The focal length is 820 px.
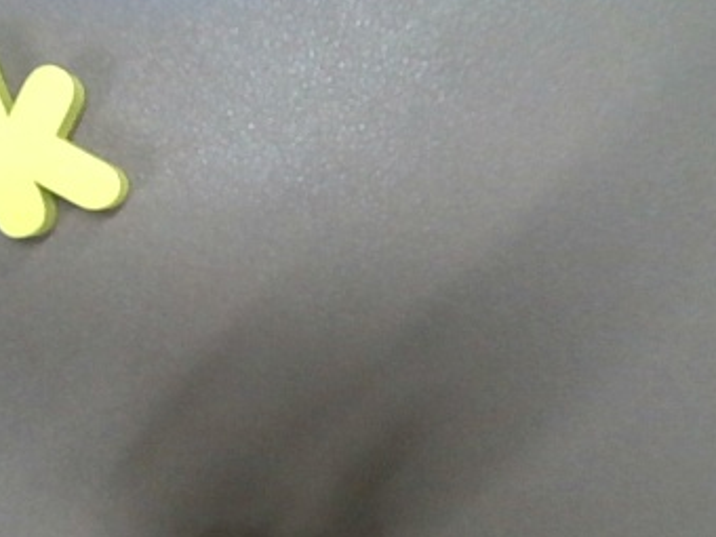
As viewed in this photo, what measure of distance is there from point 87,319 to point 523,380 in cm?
7.9

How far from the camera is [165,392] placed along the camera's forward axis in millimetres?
143

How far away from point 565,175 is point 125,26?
0.08m

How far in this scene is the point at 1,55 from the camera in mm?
137

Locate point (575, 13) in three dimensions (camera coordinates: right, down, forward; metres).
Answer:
(0.036, -0.043, 0.145)

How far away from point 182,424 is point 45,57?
0.221ft

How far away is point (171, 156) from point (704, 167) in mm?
93

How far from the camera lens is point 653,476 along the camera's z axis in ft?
0.50

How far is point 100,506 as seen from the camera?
0.14 m

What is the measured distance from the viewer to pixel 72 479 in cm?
14.2

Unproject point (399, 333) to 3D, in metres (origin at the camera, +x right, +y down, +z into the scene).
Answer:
(0.007, 0.012, 0.146)

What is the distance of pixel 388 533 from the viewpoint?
148 millimetres

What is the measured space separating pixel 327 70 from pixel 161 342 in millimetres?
55

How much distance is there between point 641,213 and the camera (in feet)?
0.49

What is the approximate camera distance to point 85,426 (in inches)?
5.58

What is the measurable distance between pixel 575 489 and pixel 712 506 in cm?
2.6

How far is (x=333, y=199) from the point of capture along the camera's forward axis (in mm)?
143

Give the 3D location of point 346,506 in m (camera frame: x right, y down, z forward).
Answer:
(-0.002, 0.044, 0.147)
